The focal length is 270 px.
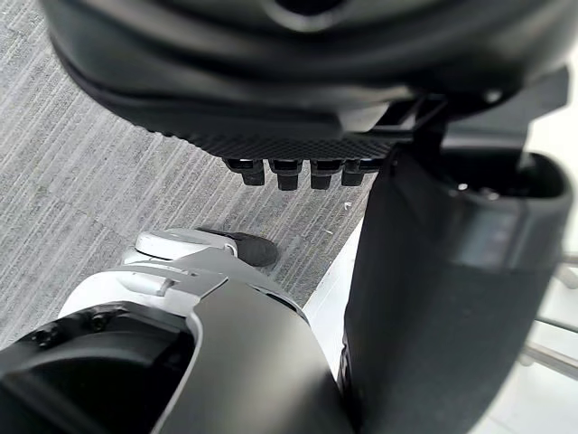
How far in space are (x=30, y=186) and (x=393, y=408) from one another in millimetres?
750

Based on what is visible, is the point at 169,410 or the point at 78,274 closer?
the point at 169,410

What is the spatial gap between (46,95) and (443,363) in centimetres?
78.0

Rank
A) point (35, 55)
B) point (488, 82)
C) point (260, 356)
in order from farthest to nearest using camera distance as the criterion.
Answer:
point (35, 55)
point (260, 356)
point (488, 82)

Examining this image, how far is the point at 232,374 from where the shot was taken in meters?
0.066

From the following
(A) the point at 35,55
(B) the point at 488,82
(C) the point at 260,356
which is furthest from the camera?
(A) the point at 35,55

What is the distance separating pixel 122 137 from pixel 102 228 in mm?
190

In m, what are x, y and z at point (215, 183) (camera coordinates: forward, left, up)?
(0.582, 0.186, 0.103)

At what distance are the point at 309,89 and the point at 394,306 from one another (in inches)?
1.84

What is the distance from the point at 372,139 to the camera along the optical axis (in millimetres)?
70

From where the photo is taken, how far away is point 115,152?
21.52 inches

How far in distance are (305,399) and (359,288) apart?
0.106 ft

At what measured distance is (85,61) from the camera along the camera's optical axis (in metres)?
0.050

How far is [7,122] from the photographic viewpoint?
0.525 meters

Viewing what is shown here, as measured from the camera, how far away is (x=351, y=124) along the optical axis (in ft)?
0.202

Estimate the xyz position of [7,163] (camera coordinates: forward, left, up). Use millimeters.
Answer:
(528, 590, 135)

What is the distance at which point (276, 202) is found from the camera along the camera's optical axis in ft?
1.983

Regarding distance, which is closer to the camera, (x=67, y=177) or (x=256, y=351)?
(x=256, y=351)

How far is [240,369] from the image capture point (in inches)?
2.68

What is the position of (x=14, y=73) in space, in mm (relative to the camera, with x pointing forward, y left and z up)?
(522, 578, 316)

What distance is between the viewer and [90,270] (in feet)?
1.830

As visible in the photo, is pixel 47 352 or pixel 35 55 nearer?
pixel 47 352

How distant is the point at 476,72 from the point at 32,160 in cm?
76.0
